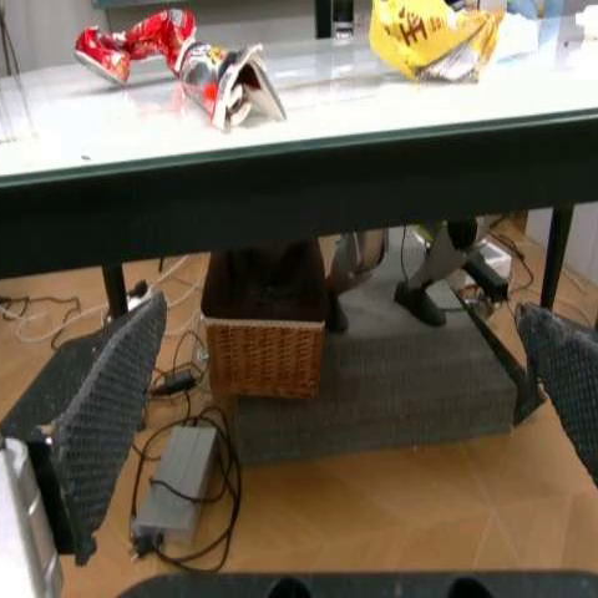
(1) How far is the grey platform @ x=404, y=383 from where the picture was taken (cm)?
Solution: 111 cm.
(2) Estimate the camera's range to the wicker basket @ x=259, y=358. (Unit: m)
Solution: 1.04 m.
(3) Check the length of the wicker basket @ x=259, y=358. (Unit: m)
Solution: 0.28 m.
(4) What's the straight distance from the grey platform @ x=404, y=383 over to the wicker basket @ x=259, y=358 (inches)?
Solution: 16 in.
